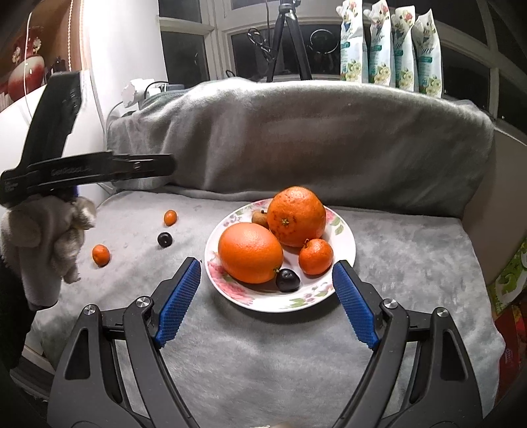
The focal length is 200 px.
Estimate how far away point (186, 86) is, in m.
0.827
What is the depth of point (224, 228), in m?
0.273
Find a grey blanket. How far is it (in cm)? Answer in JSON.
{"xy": [244, 369], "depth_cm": 14.2}
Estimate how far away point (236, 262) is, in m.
0.193
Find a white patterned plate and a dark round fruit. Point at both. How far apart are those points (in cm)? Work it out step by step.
White patterned plate: at (262, 298), depth ≈ 19.0 cm
Dark round fruit: at (288, 281), depth ≈ 19.7 cm
Difference in the image plane ≈ 3.0 cm
Depth difference = 19.7 − 19.0 = 0.7 cm
Total distance = √(difference in the image plane² + depth difference²) = √(3.0² + 0.7²) = 3.1 cm
